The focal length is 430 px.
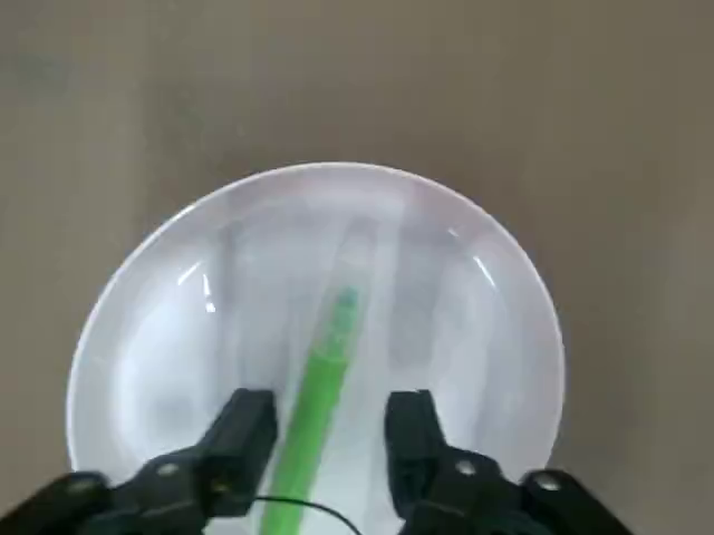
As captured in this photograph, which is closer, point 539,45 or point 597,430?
point 539,45

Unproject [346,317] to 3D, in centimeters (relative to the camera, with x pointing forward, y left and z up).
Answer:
(17.1, 0.6, -1.8)

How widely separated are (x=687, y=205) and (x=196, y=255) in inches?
8.39

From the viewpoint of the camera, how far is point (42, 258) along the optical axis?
0.493 ft

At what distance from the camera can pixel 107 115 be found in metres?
0.147

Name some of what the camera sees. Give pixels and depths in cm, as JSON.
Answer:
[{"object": "green marker", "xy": [322, 375], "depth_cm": 17.4}, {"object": "white plate", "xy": [157, 323], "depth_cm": 15.6}]

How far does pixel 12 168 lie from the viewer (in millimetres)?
144

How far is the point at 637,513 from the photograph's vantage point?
0.725 ft

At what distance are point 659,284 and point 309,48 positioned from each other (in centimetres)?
18.6

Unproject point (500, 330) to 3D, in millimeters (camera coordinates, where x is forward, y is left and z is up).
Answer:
(179, -58, -24)

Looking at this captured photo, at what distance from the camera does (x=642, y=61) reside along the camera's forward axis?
179 mm

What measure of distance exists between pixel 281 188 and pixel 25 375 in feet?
0.380

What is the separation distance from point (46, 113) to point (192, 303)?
0.080 m

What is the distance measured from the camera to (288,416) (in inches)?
6.86

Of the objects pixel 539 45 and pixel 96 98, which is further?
pixel 539 45

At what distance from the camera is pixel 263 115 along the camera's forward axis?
0.156 meters

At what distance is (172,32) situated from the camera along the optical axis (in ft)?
0.479

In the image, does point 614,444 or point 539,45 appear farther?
point 614,444
